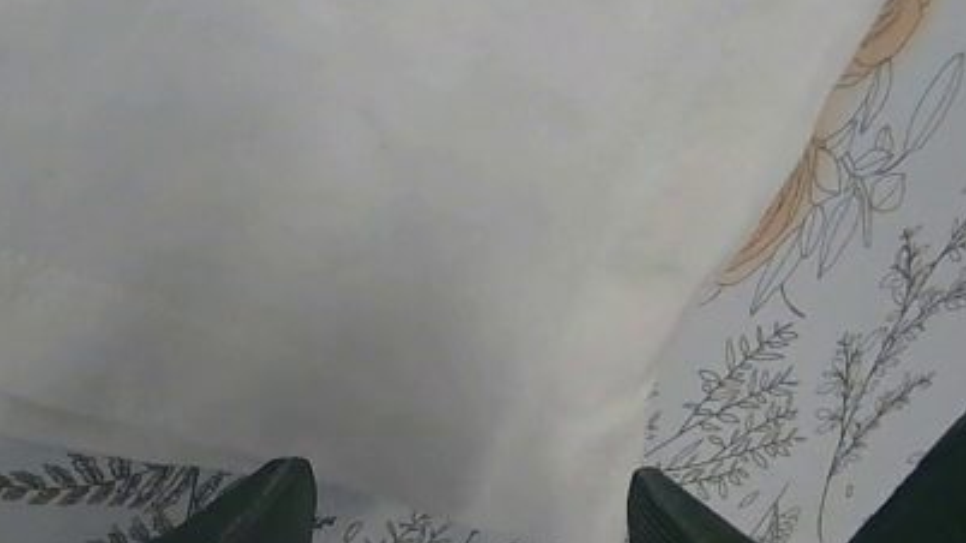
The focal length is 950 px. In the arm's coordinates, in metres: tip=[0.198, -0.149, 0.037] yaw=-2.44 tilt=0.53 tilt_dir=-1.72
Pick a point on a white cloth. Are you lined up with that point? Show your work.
White cloth: pixel (179, 121)
Spot straight below the gripper: (403, 398)
Gap right in the image ≈ -0.032 m
Gap up in the image ≈ 0.054 m
Image right, in the arm's axes = (cos(yaw), sin(yaw)) = (cos(-2.44), sin(-2.44)) = (-0.764, -0.645)
Image up, in the arm's axes = (-sin(yaw), cos(yaw)) = (0.645, -0.764)
Move = gap right · image right + gap up · image up = -0.032 · (-0.764, -0.645) + 0.054 · (0.645, -0.764) = (0.059, -0.021) m
Target = tip + move = (0.198, -0.149) + (0.059, -0.021) = (0.257, -0.170) m
Length of the move = √(0.059² + (-0.021)²) = 0.063 m
Lined up (within 0.02 m)? 0.063 ≥ 0.02, so no
